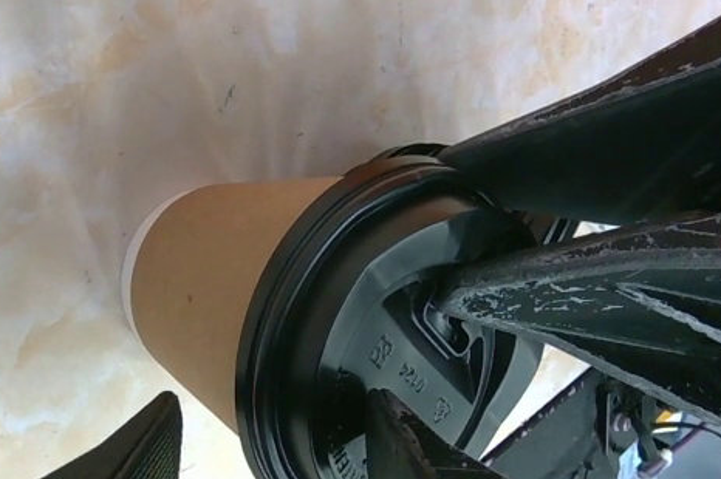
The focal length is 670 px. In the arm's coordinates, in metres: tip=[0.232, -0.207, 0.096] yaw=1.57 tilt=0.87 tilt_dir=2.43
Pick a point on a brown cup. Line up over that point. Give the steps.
Brown cup: pixel (205, 243)
Spot straight below the gripper: (272, 406)
Gap right in the picture ≈ 0.008 m (measured parallel to the ground, though from here the point appears left of the landing spot)
Gap up in the picture ≈ 0.031 m
Picture right, in the arm's axes = (cos(yaw), sin(yaw)) = (cos(1.57), sin(1.57)) = (0.001, 1.000)
Picture up, in the arm's axes = (-sin(yaw), cos(yaw)) = (-1.000, 0.001)
Move = gap right × picture right + gap up × picture up = 0.008 × (0.001, 1.000) + 0.031 × (-1.000, 0.001) = (-0.031, 0.008) m
Target = tip + move = (0.232, -0.207) + (-0.031, 0.008) = (0.201, -0.199) m
Distance to move = √((-0.031)² + 0.008²) = 0.032 m
Lined up before moving (within 0.02 m)? 0.032 ≥ 0.02, so no
